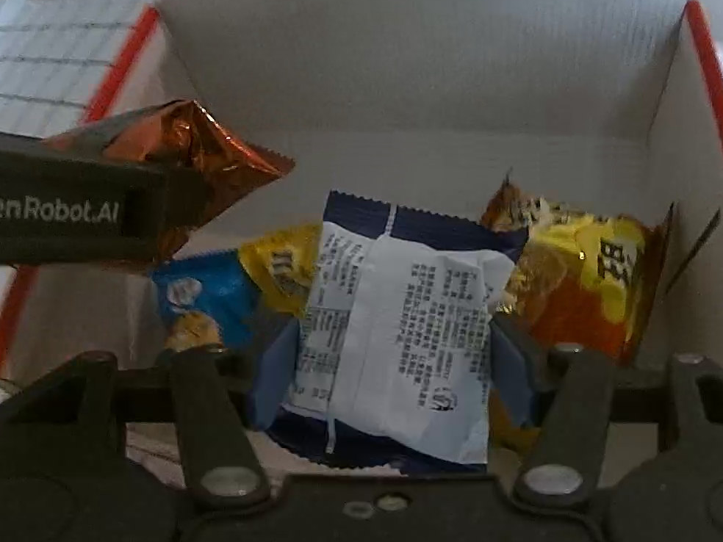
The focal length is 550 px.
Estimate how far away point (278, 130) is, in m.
0.34
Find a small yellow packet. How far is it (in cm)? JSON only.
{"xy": [281, 261], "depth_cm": 24.9}
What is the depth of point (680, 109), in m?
0.23
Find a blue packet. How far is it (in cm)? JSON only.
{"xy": [207, 297], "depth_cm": 24.1}
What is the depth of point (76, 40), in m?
0.44
